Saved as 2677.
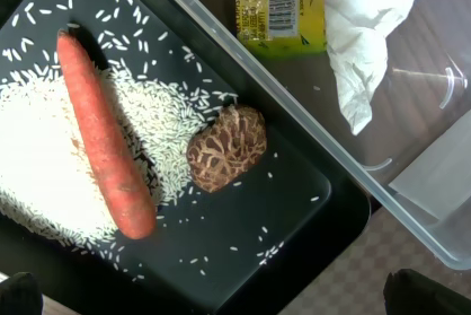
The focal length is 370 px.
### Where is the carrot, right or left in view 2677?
Left.

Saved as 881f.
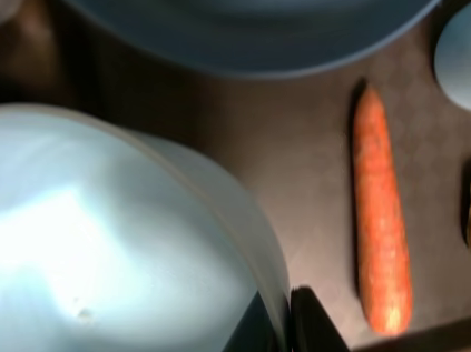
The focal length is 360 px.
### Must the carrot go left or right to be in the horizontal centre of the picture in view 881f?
Left.

